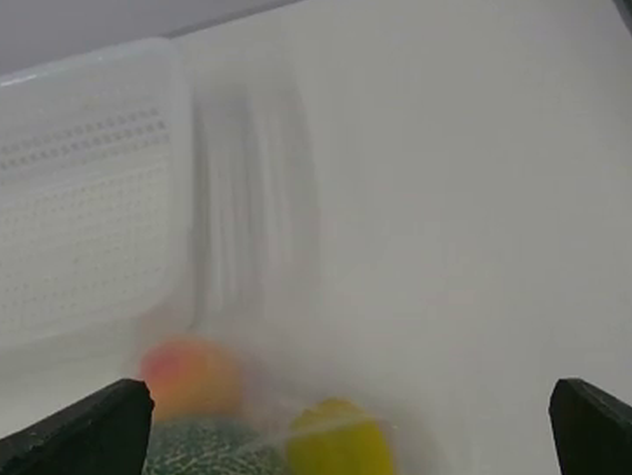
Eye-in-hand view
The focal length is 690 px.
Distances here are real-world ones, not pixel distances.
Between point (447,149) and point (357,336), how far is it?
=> 18.2 cm
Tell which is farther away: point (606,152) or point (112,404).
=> point (606,152)
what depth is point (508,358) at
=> 45.6 cm
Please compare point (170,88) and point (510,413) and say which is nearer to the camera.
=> point (510,413)
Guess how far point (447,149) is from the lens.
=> 57.2 cm
